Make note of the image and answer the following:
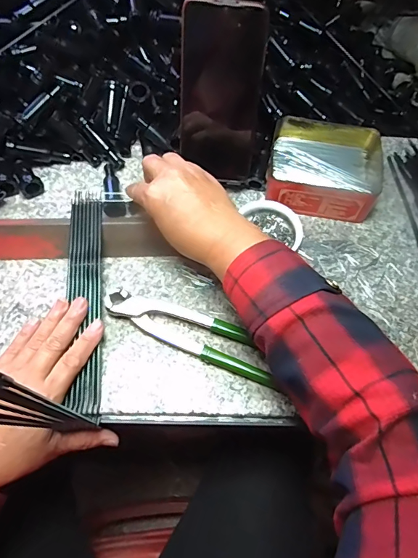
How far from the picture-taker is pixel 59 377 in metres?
0.345

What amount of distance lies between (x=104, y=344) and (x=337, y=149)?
35.5 centimetres

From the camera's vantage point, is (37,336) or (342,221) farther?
(342,221)

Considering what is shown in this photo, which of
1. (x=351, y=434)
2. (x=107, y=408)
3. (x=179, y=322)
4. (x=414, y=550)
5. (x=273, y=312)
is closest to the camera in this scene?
(x=414, y=550)

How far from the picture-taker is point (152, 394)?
1.202ft

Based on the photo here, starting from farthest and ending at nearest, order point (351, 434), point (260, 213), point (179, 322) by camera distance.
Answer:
point (260, 213) → point (179, 322) → point (351, 434)

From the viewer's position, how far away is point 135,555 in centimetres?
55.0

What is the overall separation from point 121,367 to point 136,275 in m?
0.097

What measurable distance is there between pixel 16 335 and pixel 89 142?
234 millimetres

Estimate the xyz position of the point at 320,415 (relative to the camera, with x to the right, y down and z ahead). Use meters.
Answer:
(0.078, 0.096, 0.281)

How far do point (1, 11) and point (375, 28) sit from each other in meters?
0.493

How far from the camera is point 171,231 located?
0.356 meters

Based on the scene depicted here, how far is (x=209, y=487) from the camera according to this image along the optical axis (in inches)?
20.47

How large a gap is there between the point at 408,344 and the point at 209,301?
202mm

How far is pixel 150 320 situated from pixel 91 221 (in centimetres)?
11.6

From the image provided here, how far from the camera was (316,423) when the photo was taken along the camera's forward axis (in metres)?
0.285

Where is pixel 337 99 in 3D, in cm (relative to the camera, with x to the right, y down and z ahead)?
(16.0, -22.4, 50.6)

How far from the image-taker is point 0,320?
0.395 meters

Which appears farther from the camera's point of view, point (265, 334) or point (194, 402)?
point (194, 402)

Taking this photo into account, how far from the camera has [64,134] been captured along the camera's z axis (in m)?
0.469

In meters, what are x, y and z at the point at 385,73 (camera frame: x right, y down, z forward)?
(0.239, -0.277, 0.547)

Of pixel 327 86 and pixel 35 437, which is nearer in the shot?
pixel 35 437

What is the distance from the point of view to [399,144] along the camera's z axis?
1.715 feet
